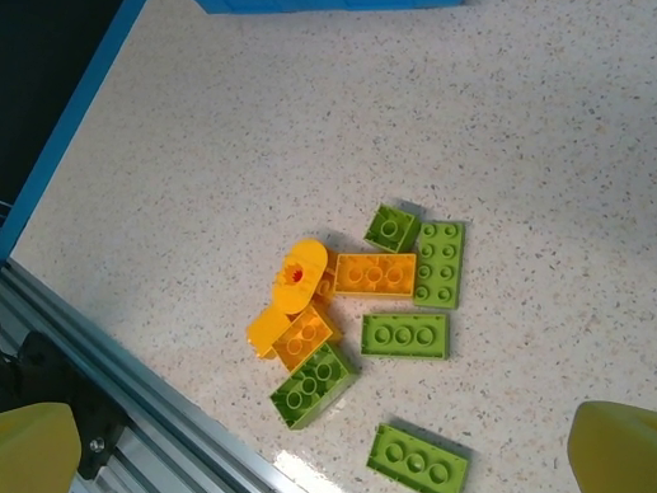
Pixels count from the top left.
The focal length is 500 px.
you're the gripper. is the green brick near (x=409, y=460) less than 50 centimeters from your fingertips? Yes or no?
yes
How deep is the light green lego near (x=325, y=374) relative to the fingertips, in the gripper's pointing direction? [cm] Tell me briefly.
About 22.8 centimeters.
